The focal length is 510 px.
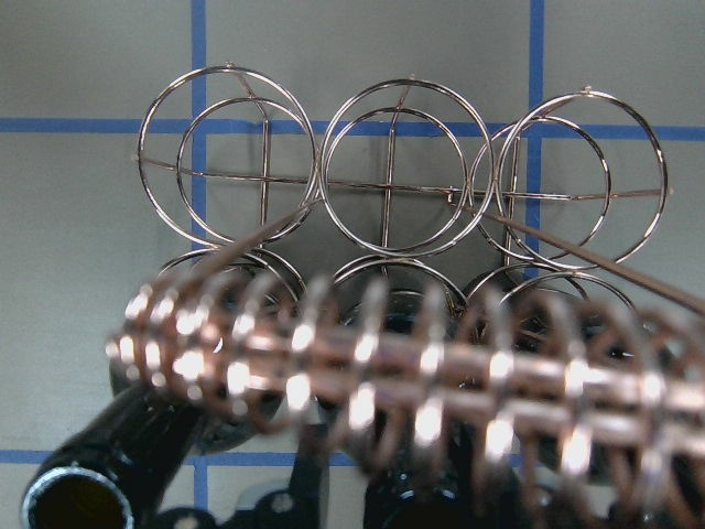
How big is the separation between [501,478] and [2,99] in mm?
403

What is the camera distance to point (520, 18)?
35.6 cm

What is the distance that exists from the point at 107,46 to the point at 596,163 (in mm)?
354

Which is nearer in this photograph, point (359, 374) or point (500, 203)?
point (359, 374)

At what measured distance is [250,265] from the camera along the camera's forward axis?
0.360m

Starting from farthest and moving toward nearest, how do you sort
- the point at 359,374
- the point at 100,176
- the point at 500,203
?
the point at 100,176
the point at 500,203
the point at 359,374

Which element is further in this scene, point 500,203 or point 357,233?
point 357,233

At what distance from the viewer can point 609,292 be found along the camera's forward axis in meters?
0.365

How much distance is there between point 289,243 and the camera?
0.363m

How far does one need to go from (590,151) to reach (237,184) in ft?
0.829

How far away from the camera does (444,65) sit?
357mm

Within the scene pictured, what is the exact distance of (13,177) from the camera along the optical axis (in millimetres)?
358

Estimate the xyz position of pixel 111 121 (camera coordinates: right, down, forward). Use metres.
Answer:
(-0.173, -0.098, 0.356)

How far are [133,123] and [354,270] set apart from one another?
186mm

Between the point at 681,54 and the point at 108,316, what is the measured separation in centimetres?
44.9

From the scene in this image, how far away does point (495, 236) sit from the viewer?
36.4 cm

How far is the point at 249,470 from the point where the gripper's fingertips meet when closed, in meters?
0.249

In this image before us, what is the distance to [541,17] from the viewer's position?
0.356 meters

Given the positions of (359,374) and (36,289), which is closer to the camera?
(359,374)

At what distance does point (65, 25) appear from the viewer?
1.154 feet

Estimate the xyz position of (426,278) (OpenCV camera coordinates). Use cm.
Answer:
(4.8, 1.2, 36.4)

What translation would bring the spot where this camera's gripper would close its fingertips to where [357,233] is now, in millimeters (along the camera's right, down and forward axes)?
(-12, -80, 205)

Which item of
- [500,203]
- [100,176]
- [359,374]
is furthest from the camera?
[100,176]

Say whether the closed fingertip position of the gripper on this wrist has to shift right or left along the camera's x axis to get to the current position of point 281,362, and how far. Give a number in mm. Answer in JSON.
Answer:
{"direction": "left", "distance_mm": 30}

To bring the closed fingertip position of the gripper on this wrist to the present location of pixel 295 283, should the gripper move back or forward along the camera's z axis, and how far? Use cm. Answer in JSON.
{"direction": "forward", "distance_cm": 20.5}

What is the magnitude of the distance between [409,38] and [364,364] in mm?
303

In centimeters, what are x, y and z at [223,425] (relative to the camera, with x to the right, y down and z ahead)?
(-5.3, 6.4, 19.9)
